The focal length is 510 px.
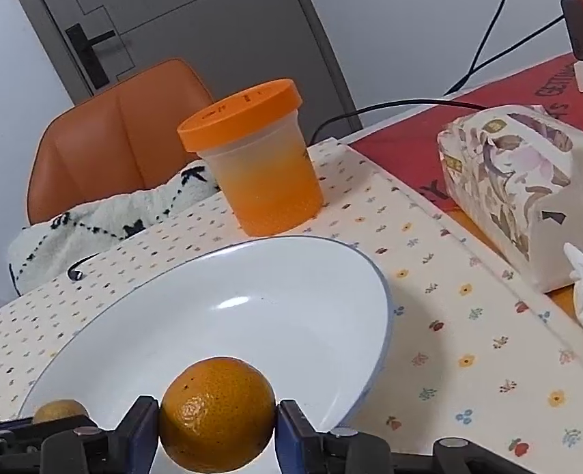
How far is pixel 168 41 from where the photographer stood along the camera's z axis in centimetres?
162.1

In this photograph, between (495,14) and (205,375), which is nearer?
(205,375)

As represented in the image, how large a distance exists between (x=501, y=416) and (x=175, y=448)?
134 mm

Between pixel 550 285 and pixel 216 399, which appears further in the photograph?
pixel 550 285

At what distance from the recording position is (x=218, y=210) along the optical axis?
1.733ft

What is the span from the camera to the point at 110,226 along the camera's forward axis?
34.83 inches

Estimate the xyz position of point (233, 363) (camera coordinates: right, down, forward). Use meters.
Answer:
(-0.015, 0.034, 0.133)

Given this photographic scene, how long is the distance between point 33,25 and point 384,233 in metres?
1.611

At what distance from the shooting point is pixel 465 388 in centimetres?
20.7

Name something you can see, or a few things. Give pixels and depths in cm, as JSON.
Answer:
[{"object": "round orange tangerine", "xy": [218, 413], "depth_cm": 12.0}]

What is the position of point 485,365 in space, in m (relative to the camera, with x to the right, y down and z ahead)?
(0.089, 0.055, 0.212)

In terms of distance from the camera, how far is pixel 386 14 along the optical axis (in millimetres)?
1287

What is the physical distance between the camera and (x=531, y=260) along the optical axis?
0.228 metres

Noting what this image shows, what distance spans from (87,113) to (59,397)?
2.813ft

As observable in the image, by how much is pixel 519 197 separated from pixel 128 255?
40.5 centimetres

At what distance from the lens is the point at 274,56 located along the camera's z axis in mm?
1744

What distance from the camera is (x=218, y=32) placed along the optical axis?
65.46 inches
